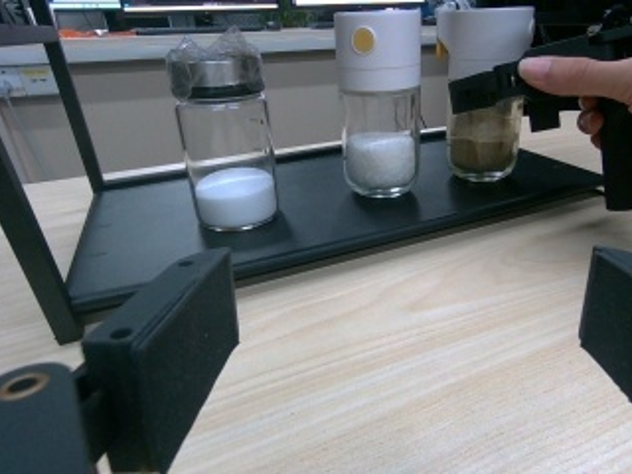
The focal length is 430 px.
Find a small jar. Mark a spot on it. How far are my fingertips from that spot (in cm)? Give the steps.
Where the fingertips would meet: pixel (409, 265), depth ≈ 11.4 cm
Small jar: pixel (224, 113), depth ≈ 25.2 cm
Ahead = object depth − fingertip depth = 25.2 − 11.4 = 13.8 cm
Right of the fingertips ≈ -9.7 cm
Down from the fingertips ≈ -8.1 cm
Distance = √(ahead² + right² + down²) = √(13.8² + (-9.7)² + (-8.1)²) = 18.7 cm
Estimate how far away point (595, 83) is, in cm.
22.5
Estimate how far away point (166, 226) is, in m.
0.29
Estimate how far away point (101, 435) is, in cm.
6.2
